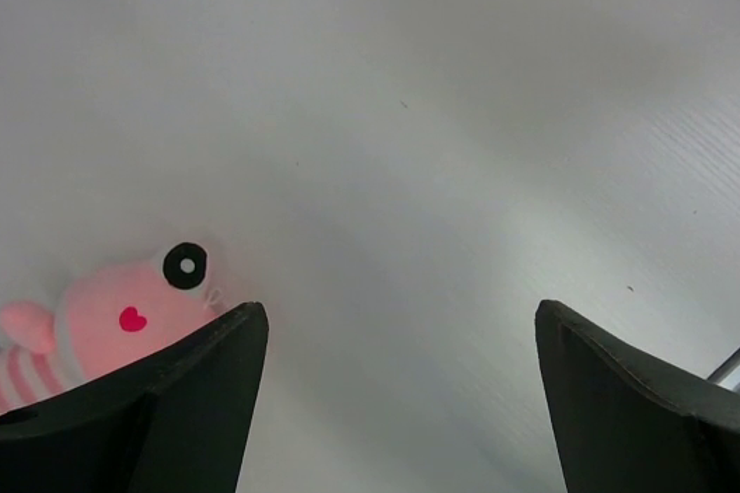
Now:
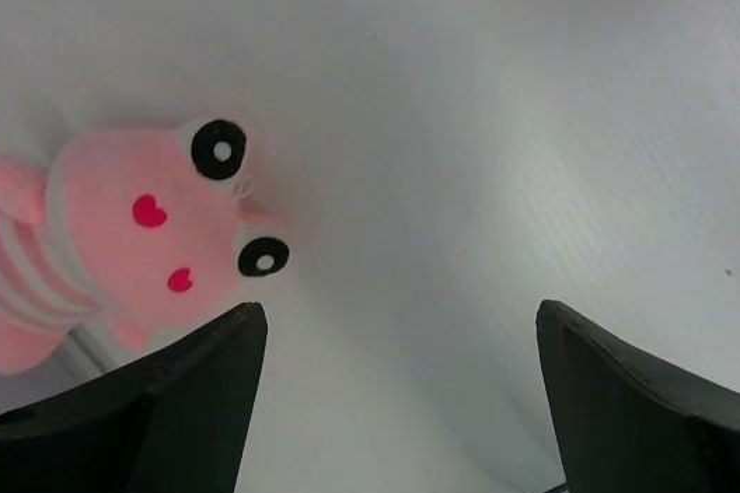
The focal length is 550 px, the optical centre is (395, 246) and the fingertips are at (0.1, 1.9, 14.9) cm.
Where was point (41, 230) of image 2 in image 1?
[51, 355]
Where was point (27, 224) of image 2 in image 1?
[41, 354]
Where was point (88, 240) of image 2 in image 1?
[87, 351]
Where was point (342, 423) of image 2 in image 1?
out of view
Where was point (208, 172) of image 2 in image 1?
[178, 284]
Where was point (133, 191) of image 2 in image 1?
[119, 306]
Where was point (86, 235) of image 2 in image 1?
[84, 348]
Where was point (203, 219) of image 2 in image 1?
[178, 321]
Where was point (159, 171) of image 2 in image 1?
[138, 288]
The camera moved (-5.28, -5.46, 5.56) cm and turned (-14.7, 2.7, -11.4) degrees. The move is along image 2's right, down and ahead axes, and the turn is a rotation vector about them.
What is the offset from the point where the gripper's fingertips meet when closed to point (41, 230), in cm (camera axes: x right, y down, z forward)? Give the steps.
Match in image 1: (51, 355)
Lens distortion: small
Corrected for the turn = (51, 355) rotated by (14.7, -2.7, 11.4) degrees = (13, 140)
Disparity in y = 140 - 230 = -90 px
Pixels from centre = 140 - 246 = -106 px
Depth = (focal length · move down - pixels from centre · move ahead) / disparity = (550 · (-5.46) - (-106) · 5.56) / (-90) = (-3003 - (-589.36)) / (-90) = -2413.64 / (-90) = 26.8 cm
Right of the camera ≈ -17.5 cm
Down from the camera ≈ -0.8 cm
Offset = (right, down, depth) - fingertips = (-17.5, -0.8, 26.8) - (0.1, 1.9, 14.9) = (-17.6, -2.7, 11.9) cm
Between the fingers? no
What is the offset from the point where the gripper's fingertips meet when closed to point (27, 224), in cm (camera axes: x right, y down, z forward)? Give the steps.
Match in image 1: (41, 354)
Lens distortion: small
Corrected for the turn = (41, 354) rotated by (14.7, -2.7, 11.4) degrees = (3, 137)
Disparity in y = 137 - 224 = -87 px
Pixels from centre = 137 - 246 = -109 px
Depth = (focal length · move down - pixels from centre · move ahead) / disparity = (550 · (-5.46) - (-109) · 5.56) / (-87) = (-3003 - (-606.04)) / (-87) = -2396.96 / (-87) = 27.6 cm
Right of the camera ≈ -18.8 cm
Down from the camera ≈ -1.1 cm
Offset = (right, down, depth) - fingertips = (-18.8, -1.1, 27.6) - (0.1, 1.9, 14.9) = (-18.9, -3.0, 12.7) cm
Between the fingers? no
